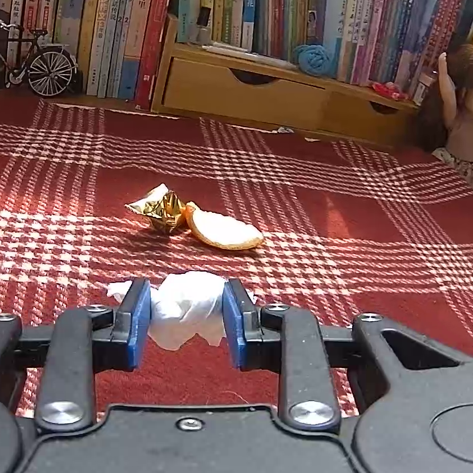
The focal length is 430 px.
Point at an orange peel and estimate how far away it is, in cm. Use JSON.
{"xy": [223, 231], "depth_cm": 34.1}
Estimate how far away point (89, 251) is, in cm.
29.4
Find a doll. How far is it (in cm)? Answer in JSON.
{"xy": [472, 124], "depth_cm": 57.0}
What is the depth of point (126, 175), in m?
0.398
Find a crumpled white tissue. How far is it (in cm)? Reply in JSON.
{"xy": [186, 309], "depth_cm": 13.9}
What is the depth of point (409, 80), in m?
0.673
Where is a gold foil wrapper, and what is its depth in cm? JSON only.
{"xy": [159, 208], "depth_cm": 33.1}
